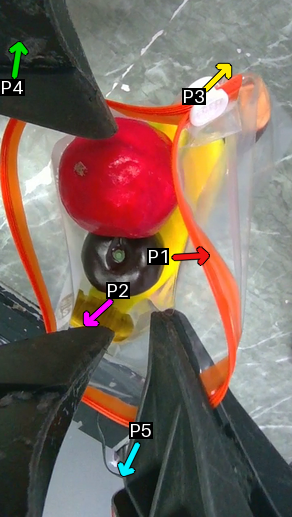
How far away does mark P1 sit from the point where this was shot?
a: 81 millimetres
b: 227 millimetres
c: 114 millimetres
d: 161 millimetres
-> c
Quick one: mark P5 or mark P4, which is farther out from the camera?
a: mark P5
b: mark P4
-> a
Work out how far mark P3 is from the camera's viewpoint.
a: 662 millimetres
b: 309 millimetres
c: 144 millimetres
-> b
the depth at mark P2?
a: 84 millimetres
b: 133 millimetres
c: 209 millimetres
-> c
